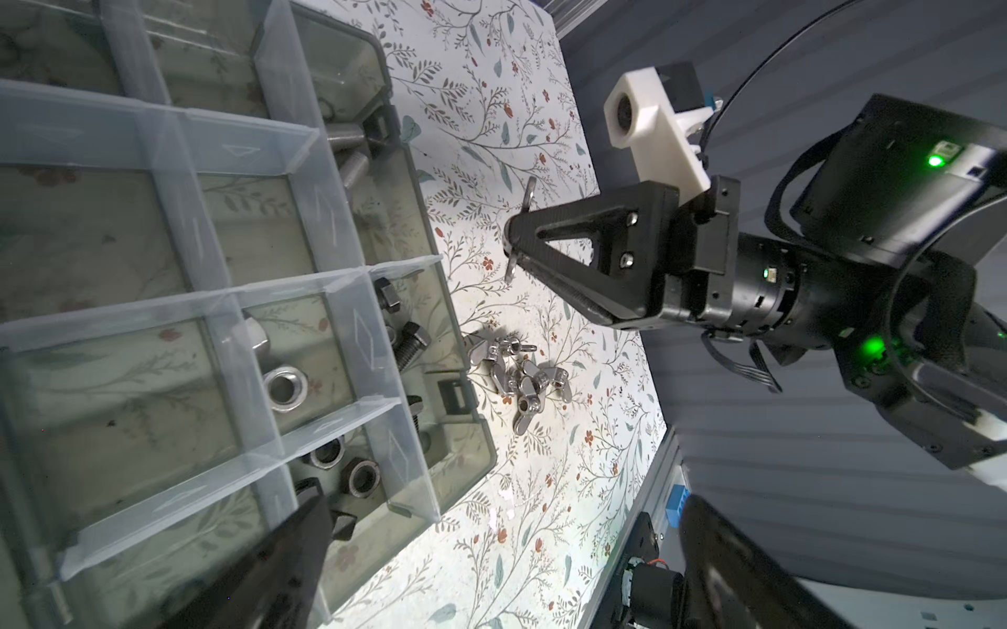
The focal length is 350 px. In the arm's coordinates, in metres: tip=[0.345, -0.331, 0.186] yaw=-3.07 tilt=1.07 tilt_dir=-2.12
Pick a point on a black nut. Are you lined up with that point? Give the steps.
Black nut: pixel (389, 300)
Going straight down, the gripper lands at: (286, 480)
Offset right in the image ≈ 0.036 m
Offset up in the image ≈ 0.105 m
Image right, in the arm's axes = (cos(yaw), sin(yaw)) = (cos(-3.07), sin(-3.07)) = (-0.997, -0.072)
Image up, in the arm's axes = (-sin(yaw), cos(yaw)) = (0.072, -0.997)
Move = offset right × image right + offset up × image up = 0.036 × (-0.997, -0.072) + 0.105 × (0.072, -0.997) = (-0.028, -0.107) m
New position = tip + move = (0.345, -0.331) + (-0.028, -0.107) = (0.317, -0.438) m
Length of the move = √((-0.028)² + (-0.107)²) = 0.111 m
Lined up (within 0.02 m)? 0.111 ≥ 0.02, so no
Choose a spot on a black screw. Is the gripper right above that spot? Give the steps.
Black screw: pixel (414, 342)
Going straight down, the gripper lands at: (286, 480)
Offset right in the image ≈ 0.064 m
Offset up in the image ≈ 0.085 m
Image right, in the arm's axes = (cos(yaw), sin(yaw)) = (cos(-3.07), sin(-3.07)) = (-0.997, -0.072)
Image up, in the arm's axes = (-sin(yaw), cos(yaw)) = (0.072, -0.997)
Move = offset right × image right + offset up × image up = 0.064 × (-0.997, -0.072) + 0.085 × (0.072, -0.997) = (-0.058, -0.089) m
New position = tip + move = (0.345, -0.331) + (-0.058, -0.089) = (0.287, -0.420) m
Length of the move = √((-0.058)² + (-0.089)²) = 0.106 m
Lined up (within 0.02 m)? 0.106 ≥ 0.02, so no
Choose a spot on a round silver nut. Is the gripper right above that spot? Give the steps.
Round silver nut: pixel (285, 381)
Going straight down, the gripper lands at: (286, 480)
Offset right in the image ≈ -0.011 m
Offset up in the image ≈ 0.051 m
Image right, in the arm's axes = (cos(yaw), sin(yaw)) = (cos(-3.07), sin(-3.07)) = (-0.997, -0.072)
Image up, in the arm's axes = (-sin(yaw), cos(yaw)) = (0.072, -0.997)
Move = offset right × image right + offset up × image up = -0.011 × (-0.997, -0.072) + 0.051 × (0.072, -0.997) = (0.015, -0.050) m
New position = tip + move = (0.345, -0.331) + (0.015, -0.050) = (0.360, -0.381) m
Length of the move = √(0.015² + (-0.050)²) = 0.052 m
Lined up (within 0.02 m)? 0.052 ≥ 0.02, so no
